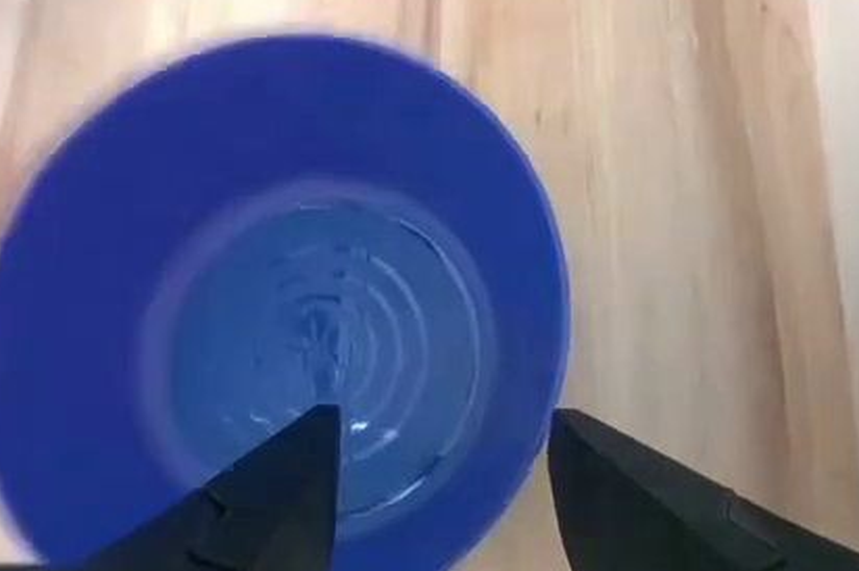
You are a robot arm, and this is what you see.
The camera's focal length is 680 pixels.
Does the dark blue bowl seen at (x=263, y=324) lie left or right of the jaws?
Answer: left
would 130 millimetres of forward travel leave the gripper short of the dark blue bowl seen at (x=263, y=324)
Reply YES or NO.
Answer: NO
